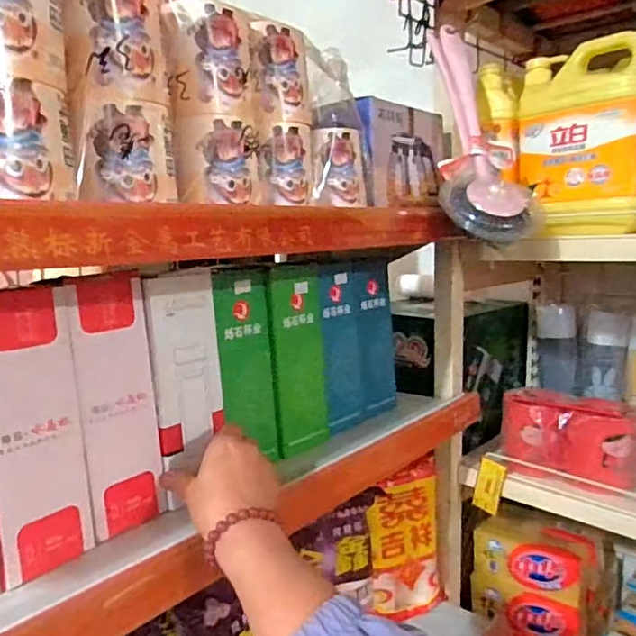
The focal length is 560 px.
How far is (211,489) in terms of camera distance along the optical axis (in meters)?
0.421

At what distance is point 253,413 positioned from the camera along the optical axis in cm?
58.5

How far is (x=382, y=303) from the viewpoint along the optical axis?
0.756 metres

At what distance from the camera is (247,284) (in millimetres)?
575

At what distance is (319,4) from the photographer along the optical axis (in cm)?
146.4

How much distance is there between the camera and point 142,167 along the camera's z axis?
392 millimetres

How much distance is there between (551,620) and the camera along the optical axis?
0.840 metres

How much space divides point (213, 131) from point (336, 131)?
5.79 inches

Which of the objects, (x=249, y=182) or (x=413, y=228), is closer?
(x=249, y=182)

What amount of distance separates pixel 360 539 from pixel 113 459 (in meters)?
0.380

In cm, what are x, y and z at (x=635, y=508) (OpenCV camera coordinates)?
(39.9, 24.0, 70.0)

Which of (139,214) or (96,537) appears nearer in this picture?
(139,214)

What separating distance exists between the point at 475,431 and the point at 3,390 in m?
0.830

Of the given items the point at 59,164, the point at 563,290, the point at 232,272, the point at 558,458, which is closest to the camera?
the point at 59,164

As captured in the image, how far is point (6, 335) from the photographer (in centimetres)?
38.8

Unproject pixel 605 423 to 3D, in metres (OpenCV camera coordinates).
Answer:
(0.369, 0.136, 0.713)

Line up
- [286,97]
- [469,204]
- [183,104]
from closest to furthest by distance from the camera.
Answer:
[183,104], [286,97], [469,204]

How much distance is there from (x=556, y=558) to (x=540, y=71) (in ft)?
2.270

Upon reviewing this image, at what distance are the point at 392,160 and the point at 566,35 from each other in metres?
0.538

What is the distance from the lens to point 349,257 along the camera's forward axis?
69.1 centimetres

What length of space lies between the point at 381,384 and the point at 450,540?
29.4 centimetres

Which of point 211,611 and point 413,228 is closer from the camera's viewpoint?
point 211,611

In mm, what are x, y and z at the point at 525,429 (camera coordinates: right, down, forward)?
(294, 157, 788)
